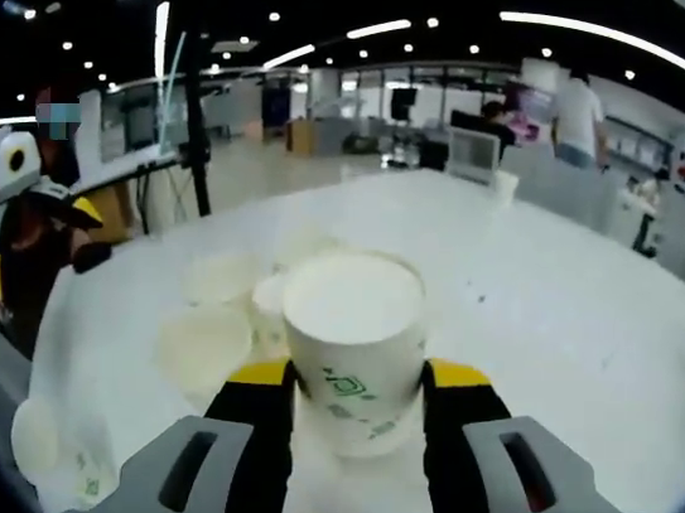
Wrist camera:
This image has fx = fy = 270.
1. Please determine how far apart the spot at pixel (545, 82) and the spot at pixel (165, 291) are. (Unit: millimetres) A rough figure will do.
Looks like 5091 mm.
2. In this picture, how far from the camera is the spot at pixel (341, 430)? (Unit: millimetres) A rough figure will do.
Somewhere near 98 mm.
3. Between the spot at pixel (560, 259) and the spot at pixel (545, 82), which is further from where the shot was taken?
The spot at pixel (545, 82) is farther.
